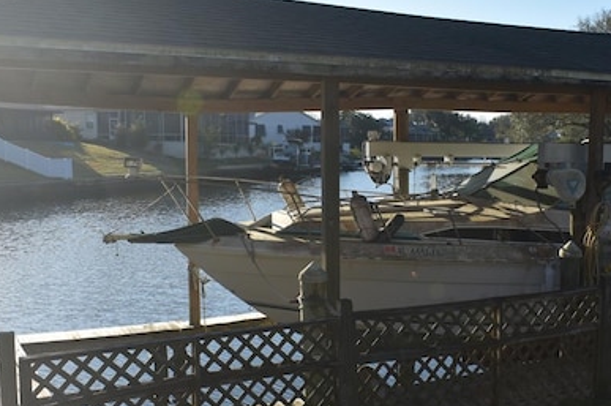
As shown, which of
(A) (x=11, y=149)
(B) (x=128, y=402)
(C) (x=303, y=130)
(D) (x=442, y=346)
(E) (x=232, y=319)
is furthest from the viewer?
(C) (x=303, y=130)

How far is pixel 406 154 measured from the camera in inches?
439

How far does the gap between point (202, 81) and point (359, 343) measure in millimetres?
3264

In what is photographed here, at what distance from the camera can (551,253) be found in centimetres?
846

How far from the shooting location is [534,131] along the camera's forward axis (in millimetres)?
45272

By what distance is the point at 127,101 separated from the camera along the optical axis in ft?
26.2

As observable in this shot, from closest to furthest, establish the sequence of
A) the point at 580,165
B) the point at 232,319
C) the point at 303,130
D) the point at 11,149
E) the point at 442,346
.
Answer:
the point at 442,346
the point at 580,165
the point at 232,319
the point at 11,149
the point at 303,130

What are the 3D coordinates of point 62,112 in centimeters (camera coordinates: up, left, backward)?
(677, 1831, -5750)

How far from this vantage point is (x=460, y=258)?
8.30 metres

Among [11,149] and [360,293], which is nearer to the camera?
[360,293]

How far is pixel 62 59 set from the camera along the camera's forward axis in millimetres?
5057

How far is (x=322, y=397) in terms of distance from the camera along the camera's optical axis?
18.0ft

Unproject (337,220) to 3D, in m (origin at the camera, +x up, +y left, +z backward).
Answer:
(-0.14, -0.26, -6.09)

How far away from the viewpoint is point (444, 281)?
844 cm

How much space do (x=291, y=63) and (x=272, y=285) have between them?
396 cm

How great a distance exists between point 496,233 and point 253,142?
51.1m

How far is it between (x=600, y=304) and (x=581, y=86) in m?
2.05

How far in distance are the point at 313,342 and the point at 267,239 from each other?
3.67 meters

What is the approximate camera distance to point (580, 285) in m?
7.65

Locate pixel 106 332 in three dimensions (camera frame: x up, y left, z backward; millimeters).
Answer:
(-1788, 2728, -10308)

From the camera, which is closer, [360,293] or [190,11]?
[190,11]

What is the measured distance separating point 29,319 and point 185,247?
20.1 ft

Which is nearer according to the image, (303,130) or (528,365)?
(528,365)
